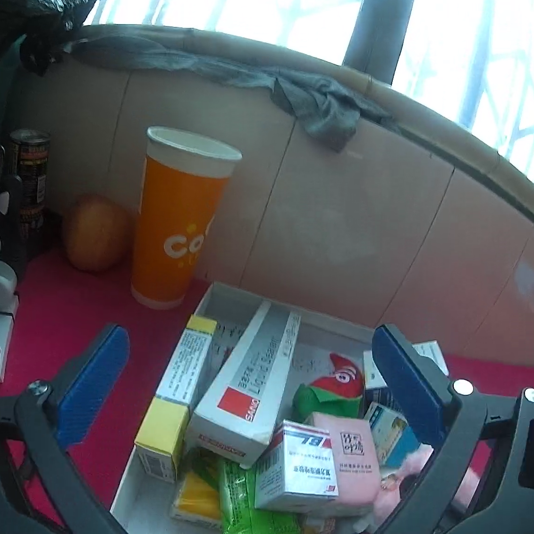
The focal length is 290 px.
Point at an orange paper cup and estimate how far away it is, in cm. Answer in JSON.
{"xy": [179, 223], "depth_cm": 23.7}
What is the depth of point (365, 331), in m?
0.300
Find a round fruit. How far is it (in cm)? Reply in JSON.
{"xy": [96, 232], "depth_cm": 26.5}
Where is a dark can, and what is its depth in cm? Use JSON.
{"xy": [30, 175], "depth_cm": 24.4}
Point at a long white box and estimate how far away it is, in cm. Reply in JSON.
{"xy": [254, 374], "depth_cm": 17.4}
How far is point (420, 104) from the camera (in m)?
0.277
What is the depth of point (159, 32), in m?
0.264
